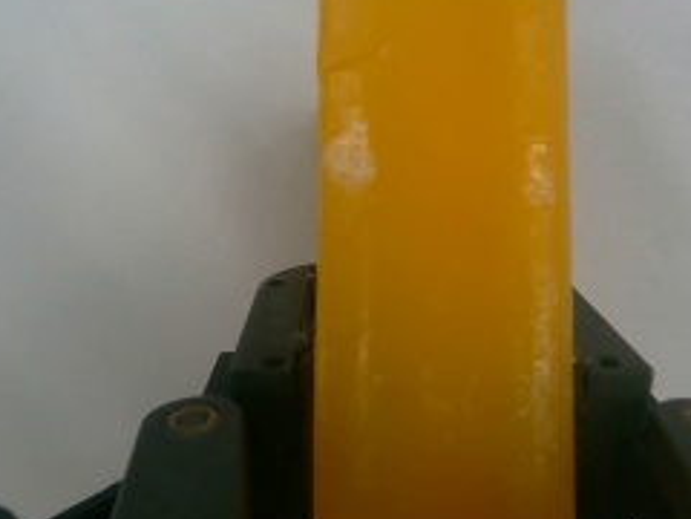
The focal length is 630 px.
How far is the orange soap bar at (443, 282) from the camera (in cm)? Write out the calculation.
Real size: about 2.8 cm
Edges: (318, 282), (568, 282)
Size in pixels = 568 - 318 = 250 px
Distance from the camera = focal length * real size / size in pixels = 630 * 2.8 / 250 = 7.1 cm
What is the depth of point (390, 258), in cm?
6.8
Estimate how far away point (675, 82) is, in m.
0.138
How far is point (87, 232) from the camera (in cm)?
13.3
